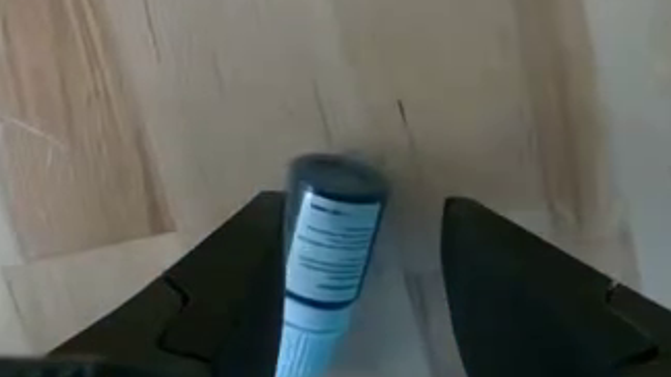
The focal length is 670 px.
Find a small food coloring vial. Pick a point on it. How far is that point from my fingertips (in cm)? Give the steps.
Where the fingertips would meet: pixel (376, 229), depth ≈ 11.0 cm
Small food coloring vial: pixel (328, 262), depth ≈ 12.1 cm
Forward = object depth - fingertip depth = 12.1 - 11.0 = 1.1 cm
Right of the fingertips ≈ -0.8 cm
Down from the fingertips ≈ 0.8 cm
Straight-line distance = √(forward² + right² + down²) = √(1.1² + (-0.8)² + 0.8²) = 1.6 cm
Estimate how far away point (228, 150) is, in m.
0.136
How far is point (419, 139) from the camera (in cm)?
12.8
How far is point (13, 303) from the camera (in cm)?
15.1
